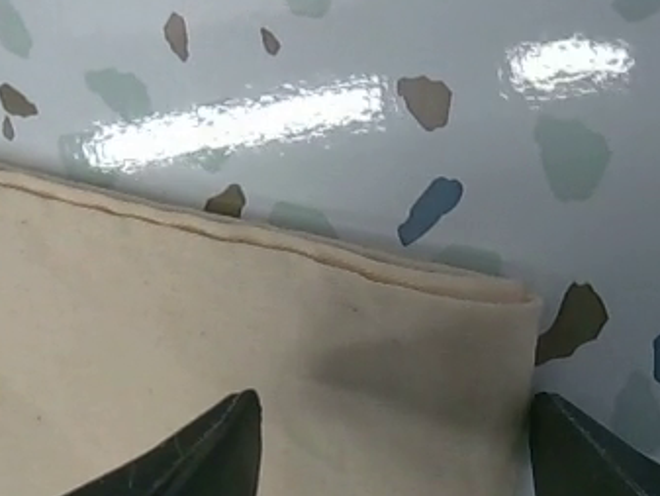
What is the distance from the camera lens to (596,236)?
0.135m

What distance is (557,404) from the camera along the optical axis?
0.131 m

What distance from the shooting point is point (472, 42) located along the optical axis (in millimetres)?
136

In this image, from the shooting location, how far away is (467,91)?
0.138m

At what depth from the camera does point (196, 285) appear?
171 mm

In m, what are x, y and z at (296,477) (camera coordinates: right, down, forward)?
(-0.008, 0.052, 0.174)

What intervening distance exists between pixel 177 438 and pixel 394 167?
6.3 cm

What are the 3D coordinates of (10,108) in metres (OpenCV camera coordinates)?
(-0.069, -0.030, 0.178)

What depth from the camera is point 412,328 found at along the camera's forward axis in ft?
0.503

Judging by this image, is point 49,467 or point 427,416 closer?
point 427,416

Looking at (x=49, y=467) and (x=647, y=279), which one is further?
(x=49, y=467)

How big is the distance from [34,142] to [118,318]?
0.140ft

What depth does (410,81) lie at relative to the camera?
142mm

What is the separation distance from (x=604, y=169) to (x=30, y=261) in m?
0.131

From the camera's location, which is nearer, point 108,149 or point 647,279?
point 647,279

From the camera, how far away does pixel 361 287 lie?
0.155 m

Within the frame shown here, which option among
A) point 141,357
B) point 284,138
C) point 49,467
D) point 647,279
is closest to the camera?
point 647,279

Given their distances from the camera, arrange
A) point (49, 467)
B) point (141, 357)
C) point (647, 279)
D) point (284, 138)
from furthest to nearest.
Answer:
point (49, 467)
point (141, 357)
point (284, 138)
point (647, 279)

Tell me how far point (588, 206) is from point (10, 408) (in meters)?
0.153

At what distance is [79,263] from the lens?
182 mm

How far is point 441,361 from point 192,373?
59 millimetres

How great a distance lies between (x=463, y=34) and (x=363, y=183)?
0.108ft

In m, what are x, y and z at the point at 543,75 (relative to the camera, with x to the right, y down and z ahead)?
(0.037, -0.029, 0.132)
